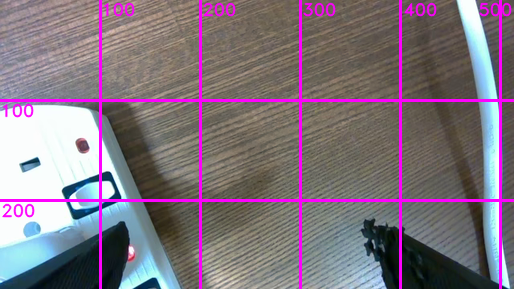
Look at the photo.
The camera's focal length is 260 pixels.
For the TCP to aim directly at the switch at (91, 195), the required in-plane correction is 7.4 cm to the left and 0.1 cm up.
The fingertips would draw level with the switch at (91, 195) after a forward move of 2.5 cm.
